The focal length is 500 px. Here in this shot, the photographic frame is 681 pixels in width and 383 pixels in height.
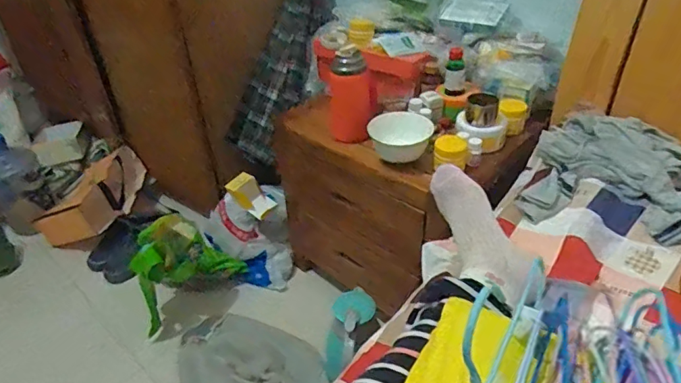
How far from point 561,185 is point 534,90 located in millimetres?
284

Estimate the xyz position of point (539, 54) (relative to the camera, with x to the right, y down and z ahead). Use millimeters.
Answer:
(415, -286, 1064)

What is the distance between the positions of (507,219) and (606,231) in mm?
145

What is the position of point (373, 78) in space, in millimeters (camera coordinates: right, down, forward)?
(73, -258, 1140)

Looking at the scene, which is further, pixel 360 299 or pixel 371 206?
pixel 371 206

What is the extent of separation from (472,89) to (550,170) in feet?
0.96

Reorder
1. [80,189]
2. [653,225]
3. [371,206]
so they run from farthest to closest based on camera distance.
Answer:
[80,189] → [371,206] → [653,225]

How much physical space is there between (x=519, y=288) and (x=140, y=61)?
1.20 m

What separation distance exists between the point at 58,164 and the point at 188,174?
0.46 meters

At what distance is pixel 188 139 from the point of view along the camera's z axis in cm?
182.7

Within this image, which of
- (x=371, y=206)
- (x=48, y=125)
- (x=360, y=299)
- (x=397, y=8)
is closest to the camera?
(x=360, y=299)

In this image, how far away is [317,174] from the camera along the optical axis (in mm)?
1323

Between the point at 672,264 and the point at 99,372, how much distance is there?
1.27 metres

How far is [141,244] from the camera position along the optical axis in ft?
4.04

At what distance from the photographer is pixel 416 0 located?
1174 millimetres

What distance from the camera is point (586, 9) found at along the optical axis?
94.9 centimetres

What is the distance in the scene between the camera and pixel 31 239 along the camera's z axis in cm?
161.5

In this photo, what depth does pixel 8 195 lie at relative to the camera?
1.58 m

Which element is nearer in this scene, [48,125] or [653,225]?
[653,225]

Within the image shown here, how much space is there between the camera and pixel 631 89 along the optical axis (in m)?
0.97

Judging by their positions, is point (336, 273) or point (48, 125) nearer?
point (336, 273)

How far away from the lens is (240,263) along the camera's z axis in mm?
1385

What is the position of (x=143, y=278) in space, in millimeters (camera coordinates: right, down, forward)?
(-485, 214, 1196)
